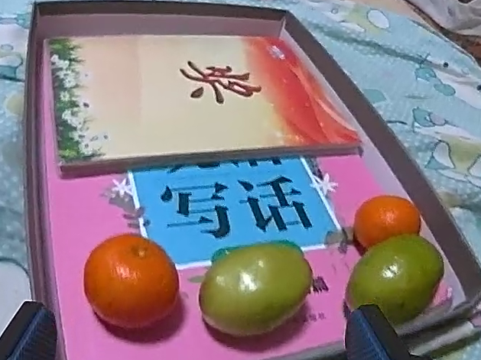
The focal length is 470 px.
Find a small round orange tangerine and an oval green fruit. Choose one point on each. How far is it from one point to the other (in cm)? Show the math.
Small round orange tangerine: at (131, 285), depth ≈ 18.5 cm
Oval green fruit: at (255, 289), depth ≈ 19.2 cm
Gap across the image ≈ 5.0 cm
Depth gap = 19.2 - 18.5 = 0.7 cm
Straight-line distance = √(gap across the image² + depth gap²) = √(5.0² + 0.7²) = 5.0 cm
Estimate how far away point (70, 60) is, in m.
0.318
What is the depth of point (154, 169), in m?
0.273
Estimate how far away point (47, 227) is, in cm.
23.1
